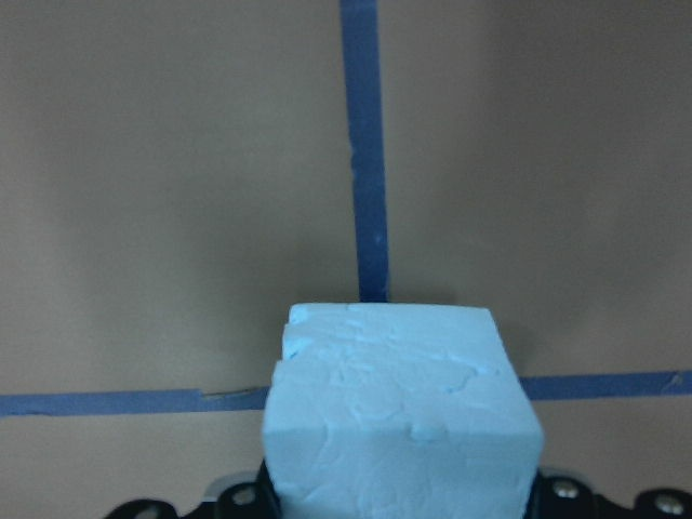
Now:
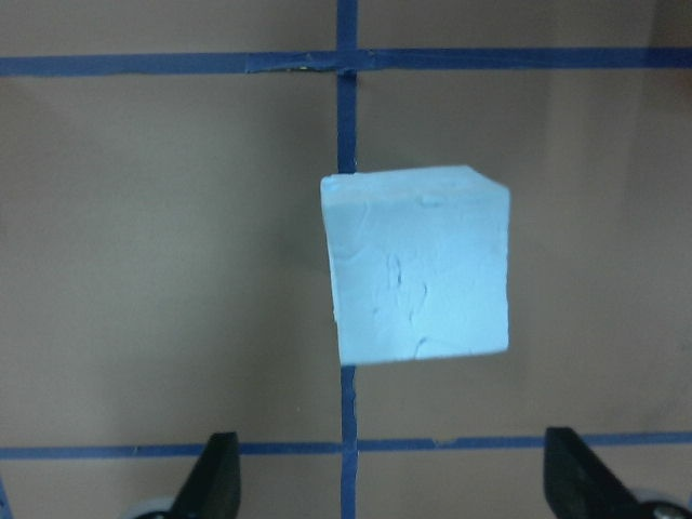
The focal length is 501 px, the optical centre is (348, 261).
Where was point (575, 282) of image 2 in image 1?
out of view
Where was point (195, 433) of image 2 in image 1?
out of view
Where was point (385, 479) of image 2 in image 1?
out of view
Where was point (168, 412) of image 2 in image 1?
out of view
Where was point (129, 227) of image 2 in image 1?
out of view
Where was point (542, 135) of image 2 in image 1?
out of view
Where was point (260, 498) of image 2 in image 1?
out of view
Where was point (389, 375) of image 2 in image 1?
out of view
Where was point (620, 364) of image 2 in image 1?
out of view
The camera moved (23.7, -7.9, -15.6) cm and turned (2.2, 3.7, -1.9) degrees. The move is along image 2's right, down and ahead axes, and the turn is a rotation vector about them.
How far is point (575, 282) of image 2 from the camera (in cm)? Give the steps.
Match in image 1: out of view, so can't triangulate
Depth ≈ 29.0 cm
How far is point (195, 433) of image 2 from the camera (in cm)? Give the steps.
Match in image 1: out of view, so can't triangulate
Depth ≈ 32.3 cm
